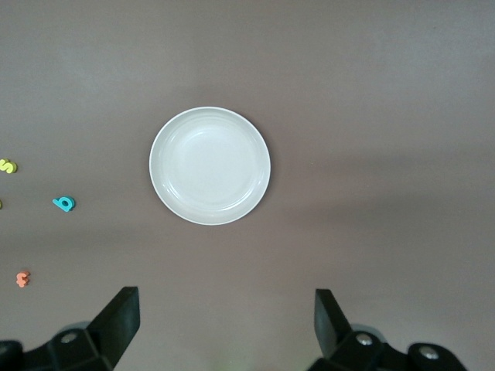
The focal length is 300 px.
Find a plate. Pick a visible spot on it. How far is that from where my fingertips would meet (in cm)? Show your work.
Where the fingertips would meet: at (229, 295), depth ≈ 16.4 cm
Plate: at (210, 156), depth ≈ 50.8 cm
Forward = object depth − fingertip depth = 50.8 − 16.4 = 34.4 cm
Right of the fingertips ≈ -5.5 cm
Down from the fingertips ≈ -11.1 cm
Total distance = √(forward² + right² + down²) = √(34.4² + (-5.5)² + (-11.1)²) = 36.6 cm
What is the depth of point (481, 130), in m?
0.500
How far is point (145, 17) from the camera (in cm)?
45.5
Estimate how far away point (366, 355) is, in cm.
9.6
